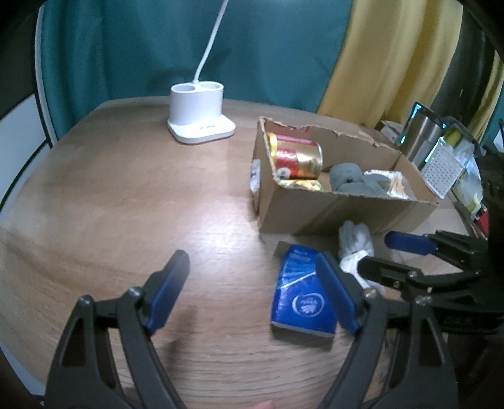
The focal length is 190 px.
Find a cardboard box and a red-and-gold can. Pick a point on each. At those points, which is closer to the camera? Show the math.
Cardboard box: at (286, 210), depth ≈ 15.3 cm
Red-and-gold can: at (296, 158), depth ≈ 19.5 cm
Comparison: 15.3 < 19.5
Closer to the camera: cardboard box
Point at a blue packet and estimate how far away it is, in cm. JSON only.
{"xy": [300, 307], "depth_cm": 12.4}
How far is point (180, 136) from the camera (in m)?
0.260
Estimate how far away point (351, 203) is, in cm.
14.9
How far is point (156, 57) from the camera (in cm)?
31.5
